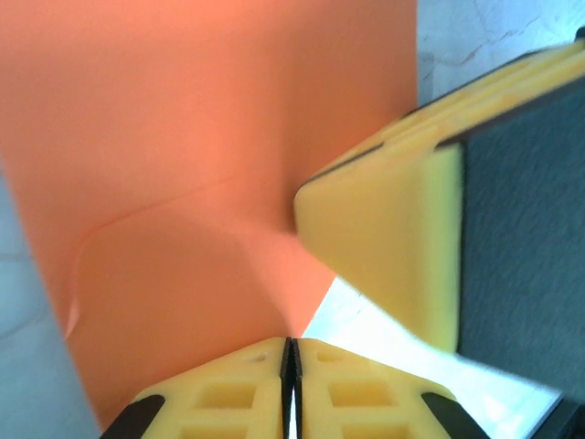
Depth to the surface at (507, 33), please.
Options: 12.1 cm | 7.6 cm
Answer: 12.1 cm
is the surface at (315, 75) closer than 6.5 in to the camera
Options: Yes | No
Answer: Yes
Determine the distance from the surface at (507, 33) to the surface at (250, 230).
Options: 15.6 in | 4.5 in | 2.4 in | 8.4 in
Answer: 4.5 in
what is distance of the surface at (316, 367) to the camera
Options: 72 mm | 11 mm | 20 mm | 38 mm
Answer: 72 mm
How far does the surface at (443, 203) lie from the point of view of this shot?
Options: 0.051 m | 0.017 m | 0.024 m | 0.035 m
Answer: 0.051 m
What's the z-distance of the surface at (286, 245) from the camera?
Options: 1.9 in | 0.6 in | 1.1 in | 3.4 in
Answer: 3.4 in
